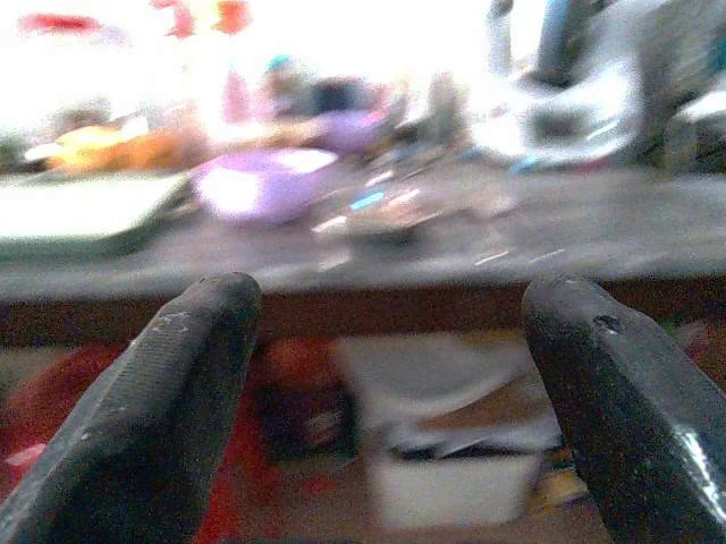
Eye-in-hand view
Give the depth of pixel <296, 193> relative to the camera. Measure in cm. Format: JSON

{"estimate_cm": 46.4}

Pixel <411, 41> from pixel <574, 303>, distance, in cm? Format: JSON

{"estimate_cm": 97.0}

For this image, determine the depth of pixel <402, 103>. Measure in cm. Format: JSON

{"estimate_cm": 94.2}

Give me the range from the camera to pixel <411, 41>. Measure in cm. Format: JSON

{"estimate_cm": 92.4}

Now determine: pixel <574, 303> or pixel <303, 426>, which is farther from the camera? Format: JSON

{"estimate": "pixel <303, 426>"}

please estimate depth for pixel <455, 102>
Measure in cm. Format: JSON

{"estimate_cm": 96.2}

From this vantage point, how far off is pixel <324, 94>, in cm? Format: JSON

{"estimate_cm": 93.8}

